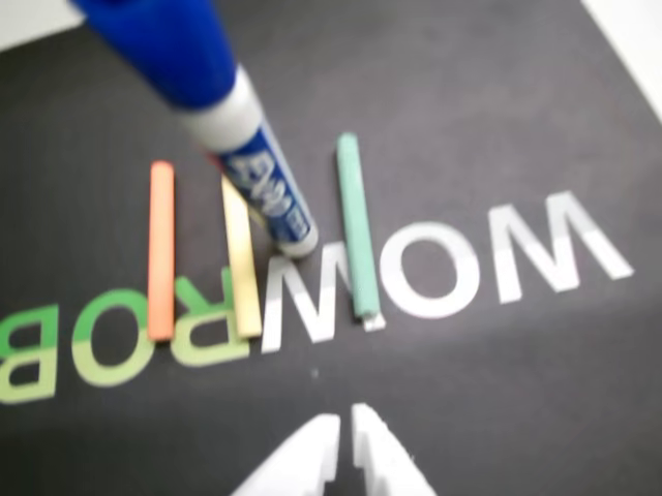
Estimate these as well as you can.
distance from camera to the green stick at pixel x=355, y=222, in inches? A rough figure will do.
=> Around 6 inches.
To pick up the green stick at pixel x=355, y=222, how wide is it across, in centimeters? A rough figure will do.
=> Probably around 1 centimeter.
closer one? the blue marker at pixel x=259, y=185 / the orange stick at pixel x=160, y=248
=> The blue marker, it seems.
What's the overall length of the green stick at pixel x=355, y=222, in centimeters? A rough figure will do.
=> That's around 8 centimeters.
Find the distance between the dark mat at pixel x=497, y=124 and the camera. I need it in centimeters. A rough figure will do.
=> Roughly 16 centimeters.
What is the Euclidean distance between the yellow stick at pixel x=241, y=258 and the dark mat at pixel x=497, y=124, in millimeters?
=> Close to 127 millimeters.
